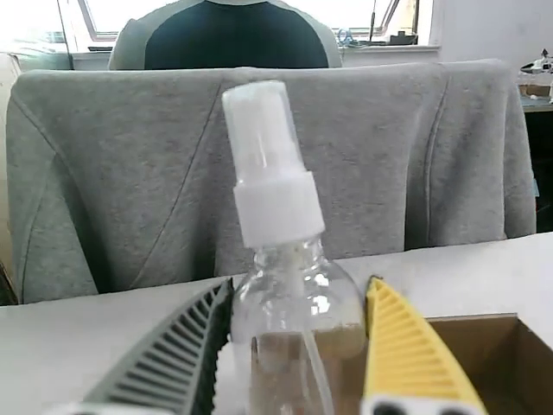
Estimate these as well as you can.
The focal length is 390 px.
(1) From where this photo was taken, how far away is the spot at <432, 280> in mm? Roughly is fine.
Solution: ~397 mm
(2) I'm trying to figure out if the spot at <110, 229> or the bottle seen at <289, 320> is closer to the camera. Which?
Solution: The bottle seen at <289, 320>
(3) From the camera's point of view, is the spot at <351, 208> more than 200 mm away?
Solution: Yes
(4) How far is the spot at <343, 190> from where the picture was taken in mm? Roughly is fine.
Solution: ~403 mm
